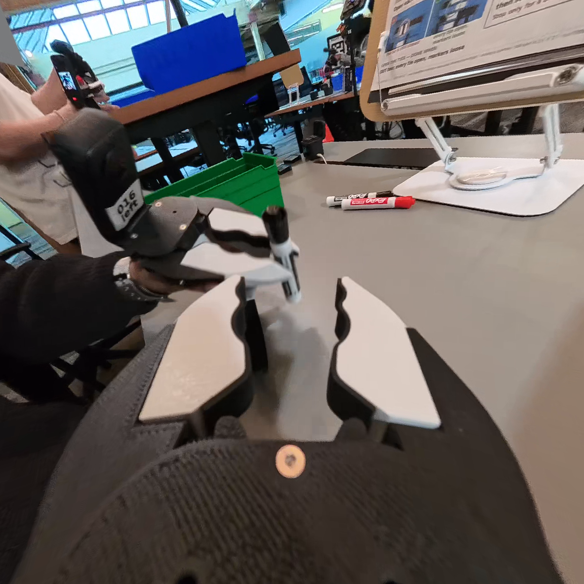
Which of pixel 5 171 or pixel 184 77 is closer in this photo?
pixel 184 77

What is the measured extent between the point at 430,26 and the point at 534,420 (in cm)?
42.0

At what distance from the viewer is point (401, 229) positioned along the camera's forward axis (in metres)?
0.359

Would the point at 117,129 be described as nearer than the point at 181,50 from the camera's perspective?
Yes

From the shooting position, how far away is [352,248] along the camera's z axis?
0.360 m

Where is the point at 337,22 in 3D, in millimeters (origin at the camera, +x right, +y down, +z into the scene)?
(888, -5231, 4753)

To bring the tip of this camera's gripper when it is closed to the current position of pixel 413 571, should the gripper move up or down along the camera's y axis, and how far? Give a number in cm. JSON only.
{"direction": "down", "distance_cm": 5.0}

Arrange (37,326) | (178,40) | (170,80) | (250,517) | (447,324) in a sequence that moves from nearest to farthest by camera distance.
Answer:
(250,517) → (447,324) → (37,326) → (178,40) → (170,80)

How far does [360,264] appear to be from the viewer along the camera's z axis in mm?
328

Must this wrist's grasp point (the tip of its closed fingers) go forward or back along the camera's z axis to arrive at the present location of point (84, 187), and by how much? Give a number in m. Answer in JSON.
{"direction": "forward", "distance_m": 0.021}

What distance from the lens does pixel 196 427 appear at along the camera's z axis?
0.207 feet

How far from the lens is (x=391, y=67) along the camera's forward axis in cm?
33.7

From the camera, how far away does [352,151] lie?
0.722m

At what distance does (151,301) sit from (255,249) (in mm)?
155

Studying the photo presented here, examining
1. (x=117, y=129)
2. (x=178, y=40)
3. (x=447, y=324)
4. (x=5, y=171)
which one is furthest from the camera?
(x=5, y=171)

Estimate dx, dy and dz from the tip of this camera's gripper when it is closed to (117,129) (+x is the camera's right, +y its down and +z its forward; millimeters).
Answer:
(-114, -99, 15)

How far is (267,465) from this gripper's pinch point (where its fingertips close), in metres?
0.105

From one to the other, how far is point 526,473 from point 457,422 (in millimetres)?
143

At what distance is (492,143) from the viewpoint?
48.5 centimetres

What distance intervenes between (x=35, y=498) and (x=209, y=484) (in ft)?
0.872

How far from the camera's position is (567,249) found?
9.81 inches

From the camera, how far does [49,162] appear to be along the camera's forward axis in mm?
771

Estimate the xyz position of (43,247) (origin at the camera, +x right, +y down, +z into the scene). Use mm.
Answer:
(-3119, -560, 3077)

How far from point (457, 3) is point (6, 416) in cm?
62.5

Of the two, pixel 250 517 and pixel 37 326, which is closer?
pixel 250 517

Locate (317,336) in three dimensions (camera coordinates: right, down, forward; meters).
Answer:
(0.027, 0.047, 0.260)

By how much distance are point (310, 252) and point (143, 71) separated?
0.696 metres
